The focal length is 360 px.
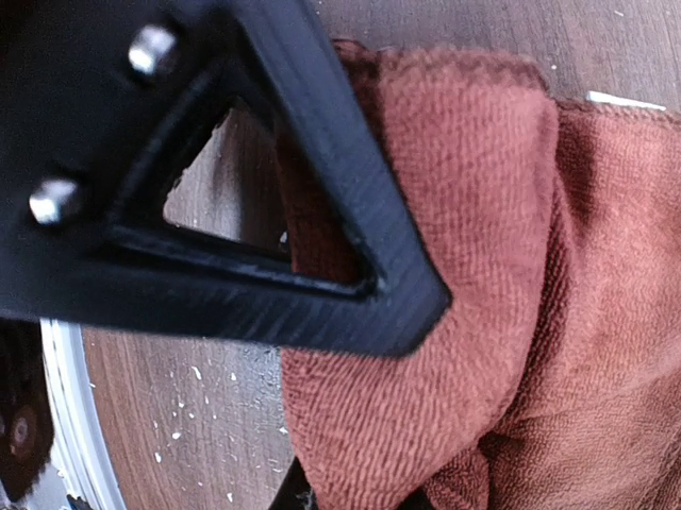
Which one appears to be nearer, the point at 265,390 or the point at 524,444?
the point at 524,444

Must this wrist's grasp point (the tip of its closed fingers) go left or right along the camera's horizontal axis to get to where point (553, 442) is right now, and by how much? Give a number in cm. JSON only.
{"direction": "right", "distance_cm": 6.0}

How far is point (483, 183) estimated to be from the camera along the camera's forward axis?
6.2 cm

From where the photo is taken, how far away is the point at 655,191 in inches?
2.89

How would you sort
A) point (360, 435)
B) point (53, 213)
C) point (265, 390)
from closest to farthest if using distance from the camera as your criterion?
point (53, 213), point (360, 435), point (265, 390)

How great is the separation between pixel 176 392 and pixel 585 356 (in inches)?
6.49

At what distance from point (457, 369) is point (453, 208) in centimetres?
3.2

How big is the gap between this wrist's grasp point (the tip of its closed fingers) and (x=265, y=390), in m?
0.048

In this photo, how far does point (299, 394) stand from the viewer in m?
0.069

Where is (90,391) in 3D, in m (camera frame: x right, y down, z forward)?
(-0.170, 0.093, 0.187)

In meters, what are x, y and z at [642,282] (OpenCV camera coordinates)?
(0.081, 0.008, 0.075)

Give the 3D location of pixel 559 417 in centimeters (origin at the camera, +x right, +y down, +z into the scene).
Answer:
(6.1, 4.7, 8.4)

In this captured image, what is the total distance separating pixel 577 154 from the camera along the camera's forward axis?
0.263 ft

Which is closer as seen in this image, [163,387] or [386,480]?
[386,480]

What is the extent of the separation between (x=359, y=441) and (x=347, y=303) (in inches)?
1.11

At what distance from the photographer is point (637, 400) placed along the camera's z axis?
3.03 inches

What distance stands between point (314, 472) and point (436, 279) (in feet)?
0.152

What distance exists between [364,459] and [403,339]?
0.083ft

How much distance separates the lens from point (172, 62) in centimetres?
3.9

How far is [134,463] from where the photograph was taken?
0.176 m

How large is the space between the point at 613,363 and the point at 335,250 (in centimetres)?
8.3

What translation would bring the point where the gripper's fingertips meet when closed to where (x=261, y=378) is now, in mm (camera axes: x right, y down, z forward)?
(-33, -7, 36)

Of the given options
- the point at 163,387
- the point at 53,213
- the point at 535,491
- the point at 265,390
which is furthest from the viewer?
the point at 163,387

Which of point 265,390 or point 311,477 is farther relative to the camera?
point 265,390

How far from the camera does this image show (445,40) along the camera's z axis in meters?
0.095

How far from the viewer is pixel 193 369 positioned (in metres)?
0.142

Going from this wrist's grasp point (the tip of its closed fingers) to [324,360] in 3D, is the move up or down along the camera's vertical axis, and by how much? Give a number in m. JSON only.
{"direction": "up", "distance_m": 0.033}
